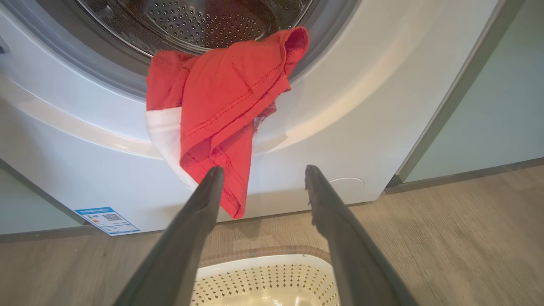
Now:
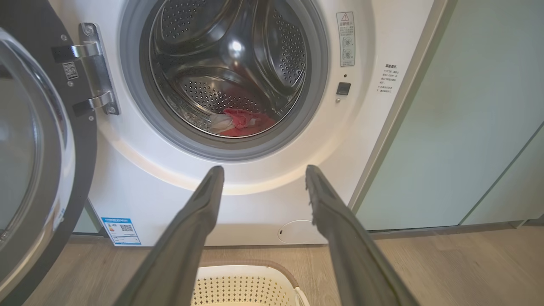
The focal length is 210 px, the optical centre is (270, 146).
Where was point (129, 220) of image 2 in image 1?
[110, 208]
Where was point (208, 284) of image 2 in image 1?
[226, 278]
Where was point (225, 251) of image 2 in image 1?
[244, 225]
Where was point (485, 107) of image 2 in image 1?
out of view
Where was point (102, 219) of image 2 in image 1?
[76, 212]
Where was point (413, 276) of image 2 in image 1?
[489, 228]
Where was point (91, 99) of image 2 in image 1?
out of view
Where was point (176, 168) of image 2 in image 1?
[140, 130]
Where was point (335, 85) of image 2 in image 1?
out of view
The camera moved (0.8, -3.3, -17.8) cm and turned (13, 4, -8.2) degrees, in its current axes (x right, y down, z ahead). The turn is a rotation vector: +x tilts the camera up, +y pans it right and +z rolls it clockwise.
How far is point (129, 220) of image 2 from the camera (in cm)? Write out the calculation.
In image 1: (110, 208)
Lens distortion: small
With the camera's turn undone = (110, 208) rotated by (-13, -4, 8.2) degrees = (57, 241)
Shift in x = 57 - 129 = -72 px
Pixels from centre = 57 - 270 = -213 px
Depth = (focal length × move right - pixels from centre × move ahead) / shift = (210 × 0.8 - (-213) × (-17.8)) / (-72) = (168 - 3791.4) / (-72) = -3623.4 / (-72) = 50.3 cm
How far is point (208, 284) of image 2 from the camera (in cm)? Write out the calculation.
In image 1: (226, 278)
Lens distortion: small
With the camera's turn undone = (226, 278) rotated by (-13, -4, 8.2) degrees = (173, 350)
Shift in y = 350 - 284 = 66 px
Pixels from centre = 350 - 146 = 204 px
Depth = (focal length × move down - pixels from centre × move ahead) / shift = (210 × (-3.3) - 204 × (-17.8)) / 66 = (-693 - (-3631.2)) / 66 = 2938.2 / 66 = 44.5 cm
